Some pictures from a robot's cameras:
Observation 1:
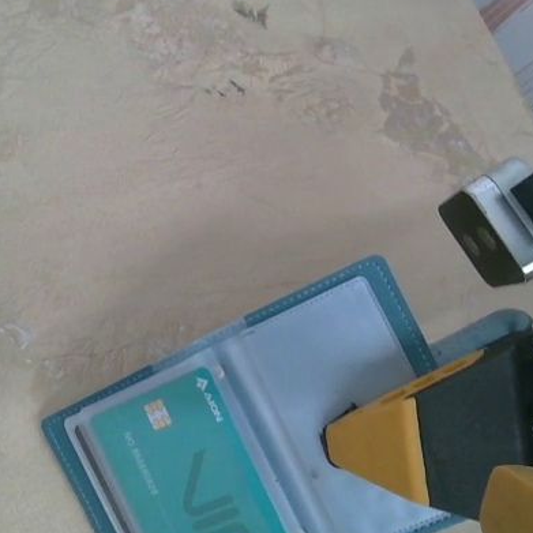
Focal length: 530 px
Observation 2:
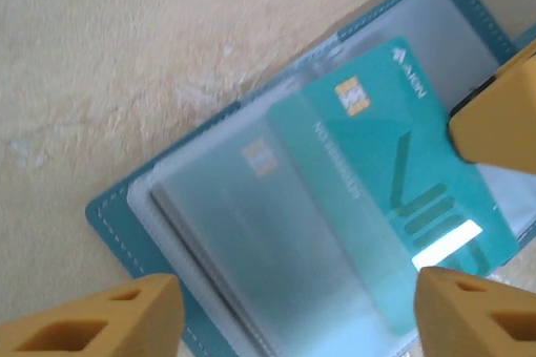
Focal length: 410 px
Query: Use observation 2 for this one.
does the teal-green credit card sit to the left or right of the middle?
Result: right
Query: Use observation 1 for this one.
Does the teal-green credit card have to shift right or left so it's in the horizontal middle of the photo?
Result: right
